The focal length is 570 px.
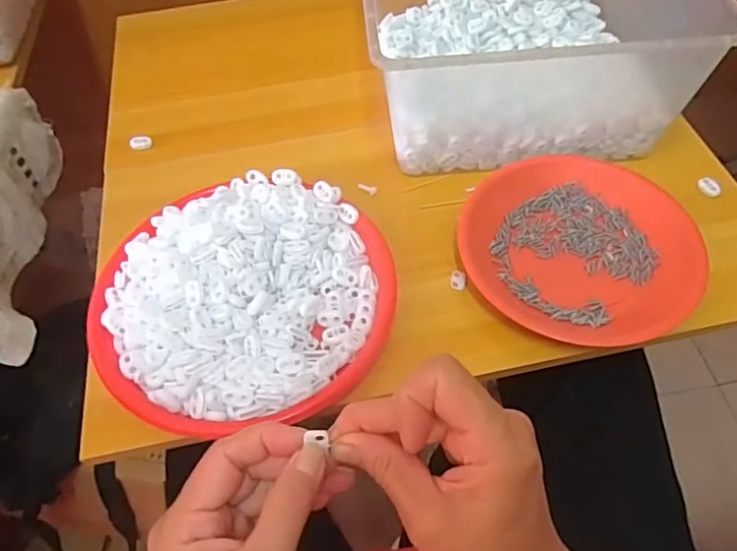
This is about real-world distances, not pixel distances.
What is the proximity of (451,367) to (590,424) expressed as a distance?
28.3 cm

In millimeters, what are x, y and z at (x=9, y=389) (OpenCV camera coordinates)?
(-428, 136, 675)

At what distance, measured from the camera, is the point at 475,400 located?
23.6 cm

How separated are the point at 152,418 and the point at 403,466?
0.217 m

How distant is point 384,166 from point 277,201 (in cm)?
17.0

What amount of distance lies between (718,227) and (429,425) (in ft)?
1.373

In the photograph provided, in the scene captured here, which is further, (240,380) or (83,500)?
(83,500)

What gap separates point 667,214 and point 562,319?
0.142 m

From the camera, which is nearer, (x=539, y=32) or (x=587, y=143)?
(x=587, y=143)

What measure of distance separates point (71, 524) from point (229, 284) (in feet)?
1.523

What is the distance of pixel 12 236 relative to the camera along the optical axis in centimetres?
58.0

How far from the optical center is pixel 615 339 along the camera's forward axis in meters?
0.430

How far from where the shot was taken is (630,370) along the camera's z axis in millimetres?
500

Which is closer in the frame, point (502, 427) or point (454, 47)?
point (502, 427)

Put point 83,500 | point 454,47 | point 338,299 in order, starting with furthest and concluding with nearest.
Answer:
point 83,500 > point 454,47 > point 338,299

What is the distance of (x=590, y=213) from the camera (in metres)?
0.510

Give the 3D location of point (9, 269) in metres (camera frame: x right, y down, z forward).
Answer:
(-0.364, -0.006, 0.574)

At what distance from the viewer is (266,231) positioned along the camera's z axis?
0.474 metres

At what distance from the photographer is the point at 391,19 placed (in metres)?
0.639

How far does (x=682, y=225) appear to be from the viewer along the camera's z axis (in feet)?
1.573

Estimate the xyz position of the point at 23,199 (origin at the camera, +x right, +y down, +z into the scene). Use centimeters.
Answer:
(-36.7, -8.1, 60.2)

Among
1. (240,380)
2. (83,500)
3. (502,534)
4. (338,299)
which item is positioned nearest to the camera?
(502,534)

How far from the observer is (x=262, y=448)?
0.885 ft
